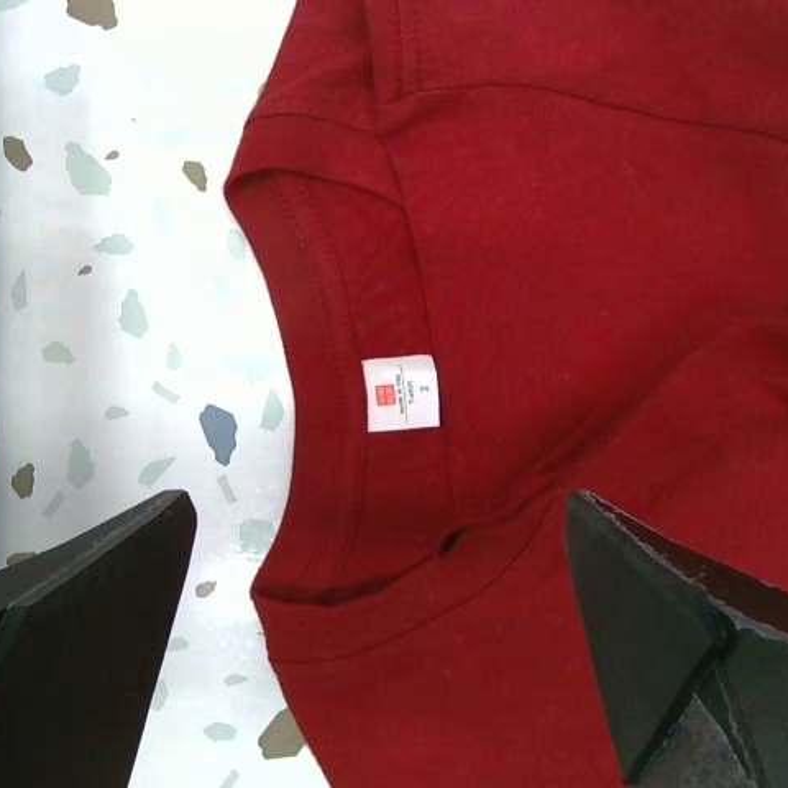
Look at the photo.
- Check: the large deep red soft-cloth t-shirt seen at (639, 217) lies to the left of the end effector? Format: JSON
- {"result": false}
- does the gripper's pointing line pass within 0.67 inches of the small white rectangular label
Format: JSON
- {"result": false}
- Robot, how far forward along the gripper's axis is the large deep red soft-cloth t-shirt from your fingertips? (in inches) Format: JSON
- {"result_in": 4.3}
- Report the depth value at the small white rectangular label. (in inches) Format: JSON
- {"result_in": 8.7}
